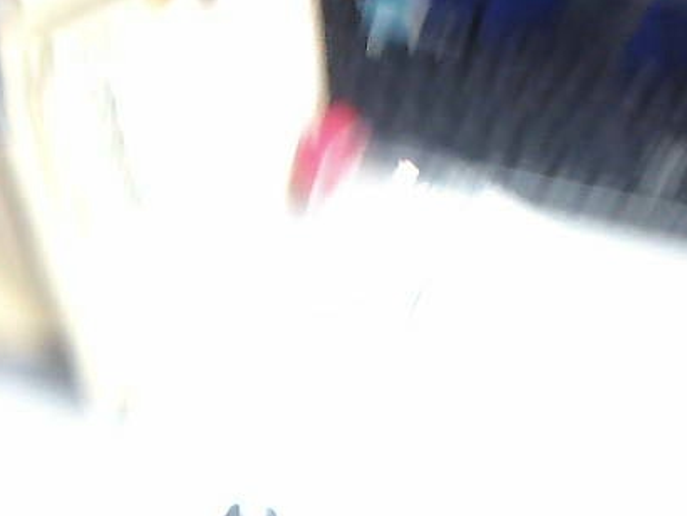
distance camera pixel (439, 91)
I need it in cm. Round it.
45 cm
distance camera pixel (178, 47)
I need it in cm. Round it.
26 cm
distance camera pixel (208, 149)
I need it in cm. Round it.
29 cm
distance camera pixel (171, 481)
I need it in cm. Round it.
26 cm
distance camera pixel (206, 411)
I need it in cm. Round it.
29 cm
